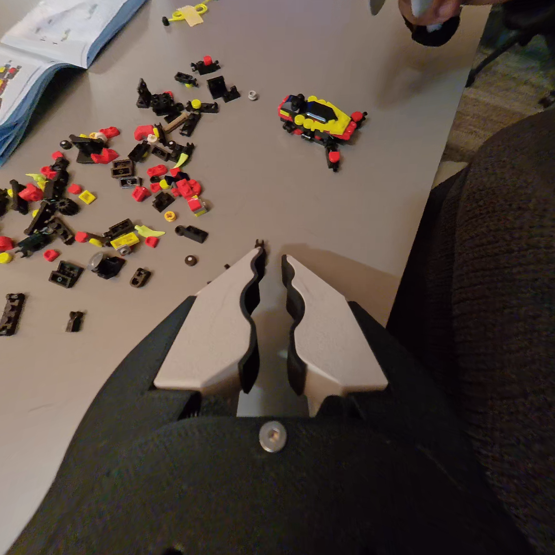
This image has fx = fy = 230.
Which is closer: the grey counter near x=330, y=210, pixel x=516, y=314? The nearer one is pixel x=516, y=314.
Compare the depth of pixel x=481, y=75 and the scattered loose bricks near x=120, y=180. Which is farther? That's pixel x=481, y=75.
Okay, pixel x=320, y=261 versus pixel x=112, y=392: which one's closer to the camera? The nearer one is pixel x=112, y=392.
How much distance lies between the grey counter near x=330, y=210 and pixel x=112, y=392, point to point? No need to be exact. 17 cm
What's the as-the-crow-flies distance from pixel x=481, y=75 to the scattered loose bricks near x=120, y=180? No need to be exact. Looks like 188 cm.
